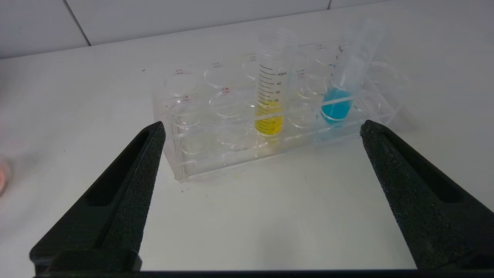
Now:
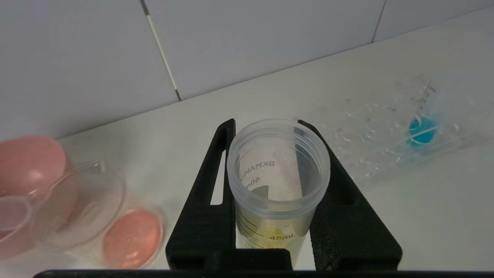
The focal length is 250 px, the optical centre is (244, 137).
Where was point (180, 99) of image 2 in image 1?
[89, 44]
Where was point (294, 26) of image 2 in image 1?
out of view
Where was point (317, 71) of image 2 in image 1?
[255, 32]
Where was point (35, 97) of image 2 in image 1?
out of view
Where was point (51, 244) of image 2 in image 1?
out of view
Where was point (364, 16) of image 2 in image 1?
out of view
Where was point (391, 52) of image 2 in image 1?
[345, 23]
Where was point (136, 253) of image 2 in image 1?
out of view
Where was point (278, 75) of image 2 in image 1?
[210, 31]
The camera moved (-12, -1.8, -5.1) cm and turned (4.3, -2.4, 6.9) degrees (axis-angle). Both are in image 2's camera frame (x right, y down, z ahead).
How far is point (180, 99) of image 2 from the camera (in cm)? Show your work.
Same point in image 1: (89, 44)
Lens distortion: small
Corrected for the turn = (89, 44) rotated by (-4.3, 2.4, -6.9) degrees = (98, 84)
Disparity in x = 98 - 180 = -82 px
Pixels from centre = 98 - 244 = -146 px
Depth = (focal length · move right - pixels from centre · move ahead) / disparity = (250 · (-12) - (-146) · (-5.1)) / (-82) = (-3000 - 744.6) / (-82) = -3744.6 / (-82) = 45.7 cm
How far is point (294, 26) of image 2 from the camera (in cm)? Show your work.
Same point in image 1: out of view, so can't triangulate
Depth ≈ 42.4 cm
